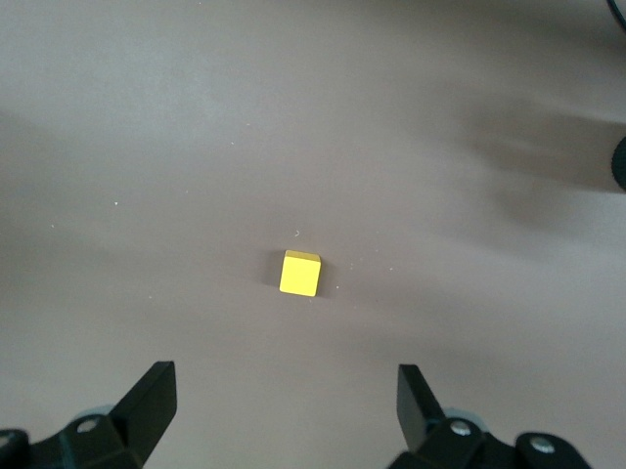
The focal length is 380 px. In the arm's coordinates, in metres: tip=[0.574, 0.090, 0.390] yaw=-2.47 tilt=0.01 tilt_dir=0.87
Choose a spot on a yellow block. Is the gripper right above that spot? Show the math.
Yellow block: at (300, 266)
Where the gripper would land: (309, 244)
Offset right in the image ≈ -0.011 m
Offset up in the image ≈ -0.022 m
Image right, in the arm's axes = (cos(yaw), sin(yaw)) = (cos(-2.47), sin(-2.47)) = (-0.783, -0.622)
Image up, in the arm's axes = (-sin(yaw), cos(yaw)) = (0.622, -0.783)
Move = offset right · image right + offset up · image up = -0.011 · (-0.783, -0.622) + (-0.022) · (0.622, -0.783) = (-0.005, 0.024) m
Target = tip + move = (0.574, 0.090) + (-0.005, 0.024) = (0.569, 0.114) m
Length of the move = √((-0.005)² + 0.024²) = 0.025 m
Lined up (within 0.02 m)? 0.025 ≥ 0.02, so no
